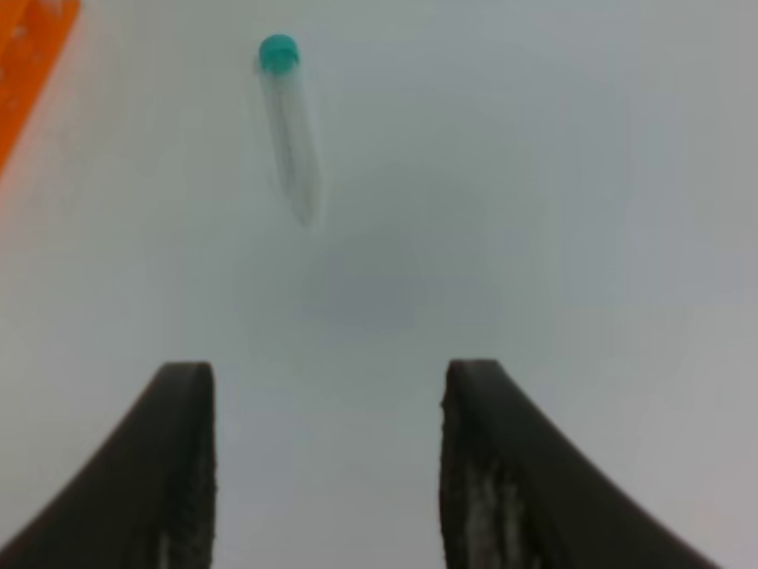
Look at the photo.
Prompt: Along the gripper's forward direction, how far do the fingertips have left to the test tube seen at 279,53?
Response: 0.410 m

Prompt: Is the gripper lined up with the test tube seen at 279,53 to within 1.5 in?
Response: No

